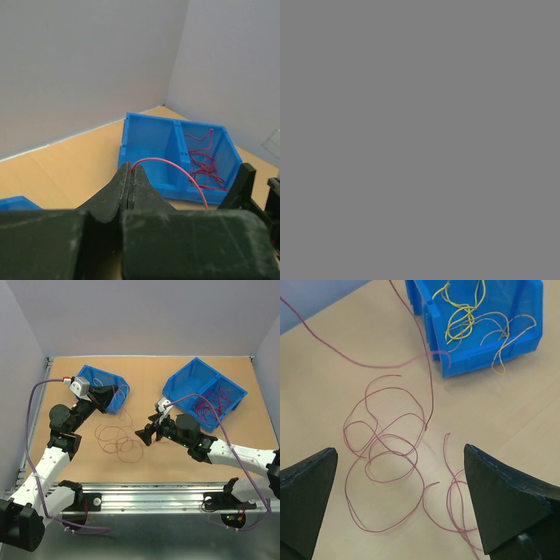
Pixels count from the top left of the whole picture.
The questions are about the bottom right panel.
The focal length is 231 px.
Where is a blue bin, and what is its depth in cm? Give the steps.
Pixel: (482, 359)
Opposite edges: (425, 328), (543, 328)
Size in the image = 543 - 425 = 118 px
True size ≈ 16.6 cm
Distance = focal length * true size / size in the image = 231 * 16.6 / 118 = 32.5 cm
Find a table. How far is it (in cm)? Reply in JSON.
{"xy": [307, 396], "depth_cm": 42.1}
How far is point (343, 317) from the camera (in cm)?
51.6
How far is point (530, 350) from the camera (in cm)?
35.1
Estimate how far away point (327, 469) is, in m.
0.130
